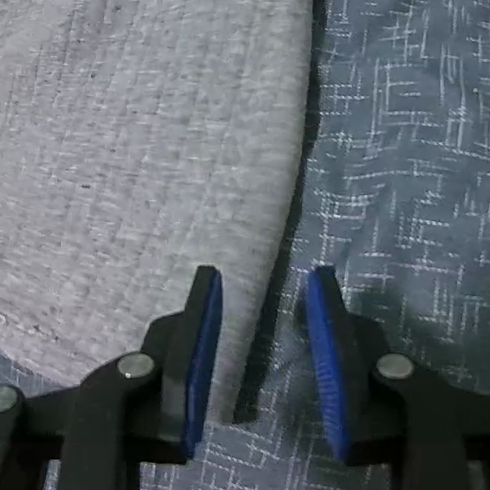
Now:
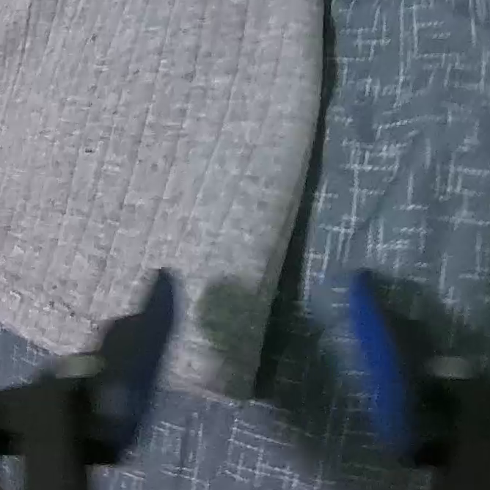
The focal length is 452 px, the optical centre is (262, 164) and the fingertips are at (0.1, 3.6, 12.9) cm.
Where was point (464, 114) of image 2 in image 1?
[429, 169]
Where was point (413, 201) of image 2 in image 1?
[377, 249]
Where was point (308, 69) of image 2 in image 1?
[297, 120]
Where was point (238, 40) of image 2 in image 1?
[234, 89]
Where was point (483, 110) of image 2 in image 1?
[446, 165]
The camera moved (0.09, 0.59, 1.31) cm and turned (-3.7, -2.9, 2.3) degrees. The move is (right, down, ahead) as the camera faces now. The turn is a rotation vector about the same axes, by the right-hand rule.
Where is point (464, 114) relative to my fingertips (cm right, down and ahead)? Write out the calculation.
In image 1: (429, 169)
Lens distortion: too large to triangulate
Depth ≈ 13.9 cm
Right of the camera ≈ 6.7 cm
Down from the camera ≈ -1.7 cm
From the fingertips = (right, down, depth) - fingertips = (6.7, -1.7, 13.9) - (0.1, 3.6, 12.9) = (6.6, -5.3, 1.0) cm
If I closed now, would that point be between the fingertips? no
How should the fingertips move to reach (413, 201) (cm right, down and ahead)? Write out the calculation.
In image 1: (377, 249)
Lens distortion: too large to triangulate
Depth ≈ 13.8 cm
Right of the camera ≈ 4.8 cm
Down from the camera ≈ 1.2 cm
From the fingertips = (right, down, depth) - fingertips = (4.8, 1.2, 13.8) - (0.1, 3.6, 12.9) = (4.7, -2.4, 0.9) cm
If I closed now, would that point be between the fingertips? no
